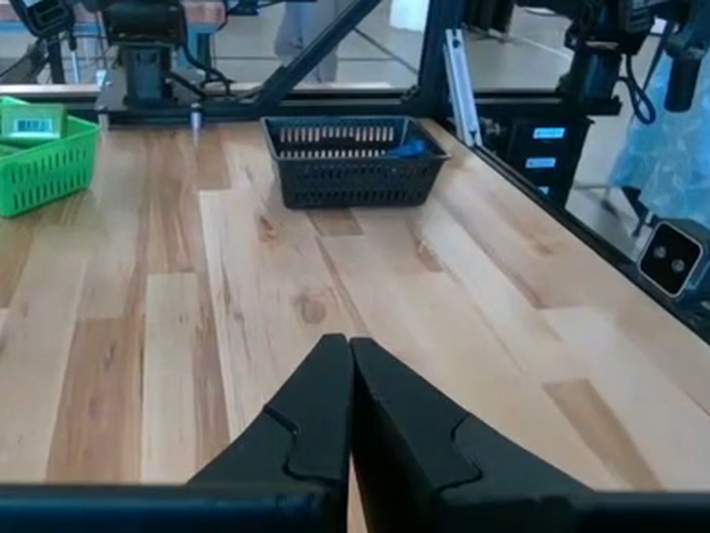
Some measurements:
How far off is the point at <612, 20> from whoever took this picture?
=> 79.5 cm
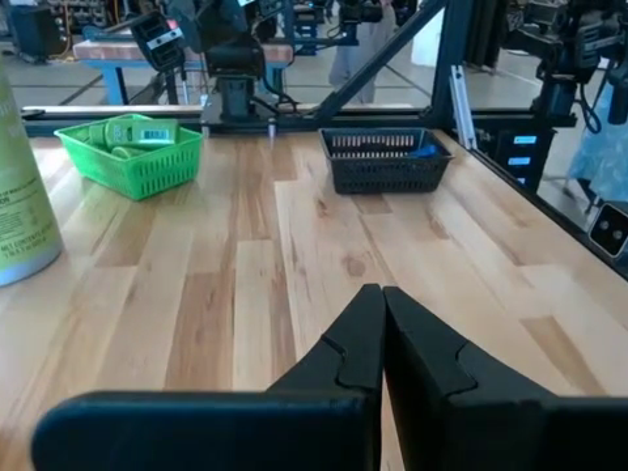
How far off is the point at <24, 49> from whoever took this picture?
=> 528.1 cm
